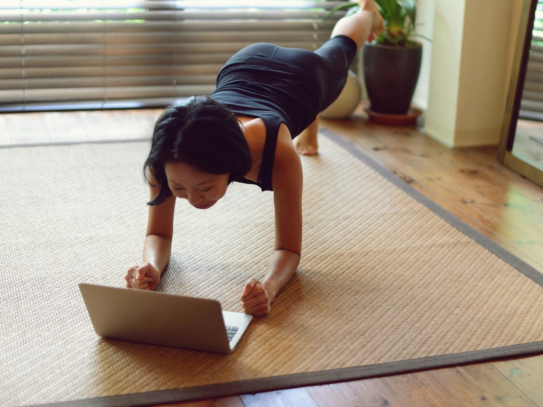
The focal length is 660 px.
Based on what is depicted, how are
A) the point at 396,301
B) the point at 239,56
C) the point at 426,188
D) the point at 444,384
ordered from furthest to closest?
1. the point at 426,188
2. the point at 239,56
3. the point at 396,301
4. the point at 444,384

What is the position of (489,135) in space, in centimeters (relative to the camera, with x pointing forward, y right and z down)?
(294, 98, -31)

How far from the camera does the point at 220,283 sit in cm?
169

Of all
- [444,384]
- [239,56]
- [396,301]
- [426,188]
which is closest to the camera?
[444,384]

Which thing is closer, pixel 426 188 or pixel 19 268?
pixel 19 268

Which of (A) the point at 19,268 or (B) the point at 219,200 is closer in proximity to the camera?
(A) the point at 19,268

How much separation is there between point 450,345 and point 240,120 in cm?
71

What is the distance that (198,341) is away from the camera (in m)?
1.39

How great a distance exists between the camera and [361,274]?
1771mm

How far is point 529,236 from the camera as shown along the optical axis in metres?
2.04

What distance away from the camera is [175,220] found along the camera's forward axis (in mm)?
2078

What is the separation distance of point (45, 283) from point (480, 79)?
6.58ft

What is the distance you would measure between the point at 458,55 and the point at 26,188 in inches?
70.4

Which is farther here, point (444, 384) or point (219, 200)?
point (219, 200)

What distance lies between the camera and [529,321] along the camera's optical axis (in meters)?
1.56

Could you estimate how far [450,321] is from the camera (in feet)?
5.08

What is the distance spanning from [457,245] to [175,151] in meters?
0.99

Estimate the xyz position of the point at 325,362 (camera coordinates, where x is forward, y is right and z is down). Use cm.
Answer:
(139, 11, 34)

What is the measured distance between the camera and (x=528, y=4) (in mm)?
2442

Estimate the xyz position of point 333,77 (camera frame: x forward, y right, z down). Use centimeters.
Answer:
(213, 20, -41)

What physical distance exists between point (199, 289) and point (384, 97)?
5.94 ft

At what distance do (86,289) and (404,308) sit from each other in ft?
2.46

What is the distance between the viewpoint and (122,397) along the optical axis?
126 centimetres
